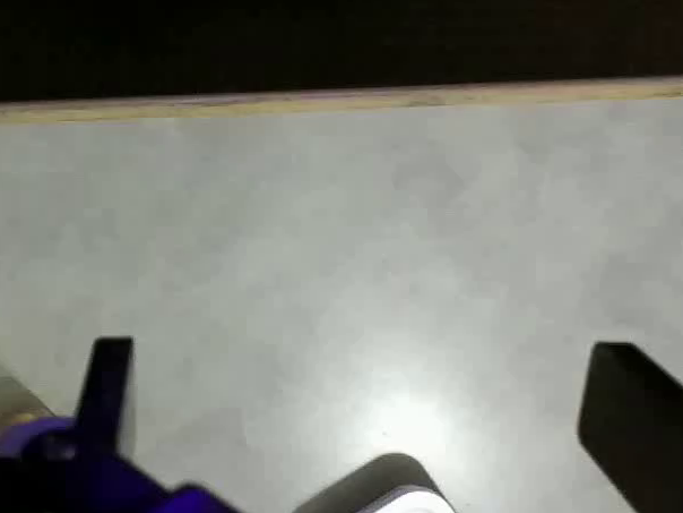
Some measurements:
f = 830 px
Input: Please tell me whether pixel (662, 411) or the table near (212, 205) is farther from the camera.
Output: The table near (212, 205)
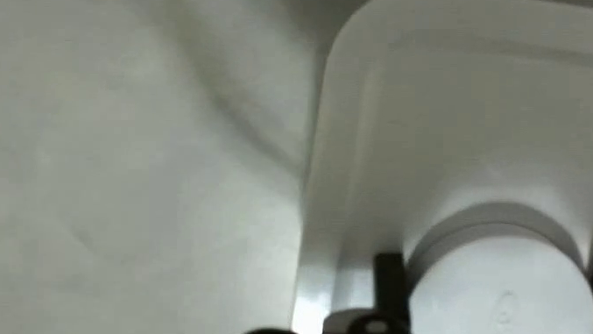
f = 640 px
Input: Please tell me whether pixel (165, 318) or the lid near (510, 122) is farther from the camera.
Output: Pixel (165, 318)
